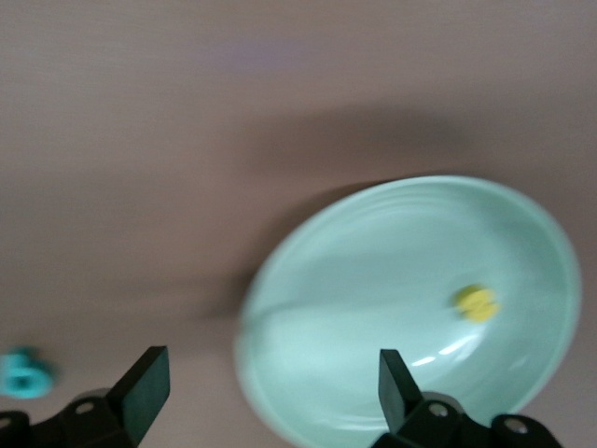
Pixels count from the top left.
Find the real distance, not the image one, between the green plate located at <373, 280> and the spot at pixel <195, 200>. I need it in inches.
around 4.5 inches
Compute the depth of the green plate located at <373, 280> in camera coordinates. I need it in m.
around 0.217 meters
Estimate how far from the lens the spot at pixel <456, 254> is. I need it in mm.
around 216 millimeters
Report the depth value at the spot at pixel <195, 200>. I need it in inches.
around 7.6 inches
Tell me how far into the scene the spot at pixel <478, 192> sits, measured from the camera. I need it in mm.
around 187 millimeters
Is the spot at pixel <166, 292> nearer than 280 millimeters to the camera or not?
yes
